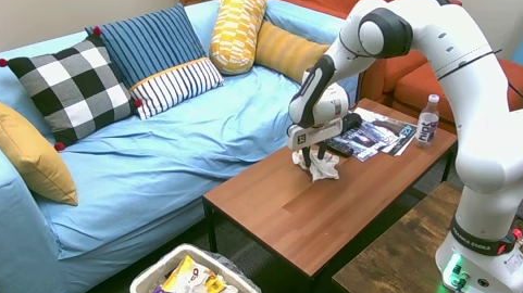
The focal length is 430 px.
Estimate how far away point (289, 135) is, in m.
1.345
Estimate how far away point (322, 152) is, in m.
1.450
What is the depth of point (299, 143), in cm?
136.4
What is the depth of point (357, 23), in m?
0.976
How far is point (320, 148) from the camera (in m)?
1.454
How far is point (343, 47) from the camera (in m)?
1.029
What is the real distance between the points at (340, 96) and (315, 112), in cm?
10.0
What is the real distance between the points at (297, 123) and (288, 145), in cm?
17.5
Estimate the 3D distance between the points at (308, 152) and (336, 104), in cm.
25.3
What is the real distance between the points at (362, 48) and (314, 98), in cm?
19.0
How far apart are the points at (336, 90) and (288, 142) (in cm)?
24.0
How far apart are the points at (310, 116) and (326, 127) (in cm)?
23.8
